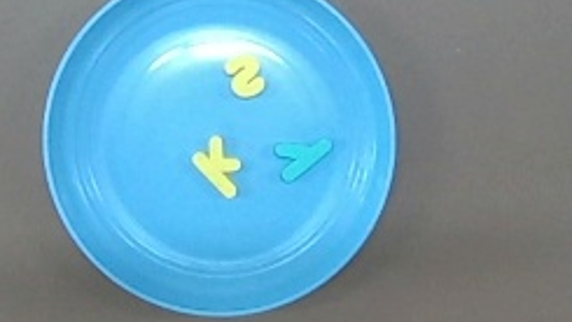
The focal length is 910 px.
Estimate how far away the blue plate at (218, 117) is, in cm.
51.0
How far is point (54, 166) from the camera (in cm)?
50.8
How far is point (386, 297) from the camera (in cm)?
54.6
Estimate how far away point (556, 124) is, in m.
0.530
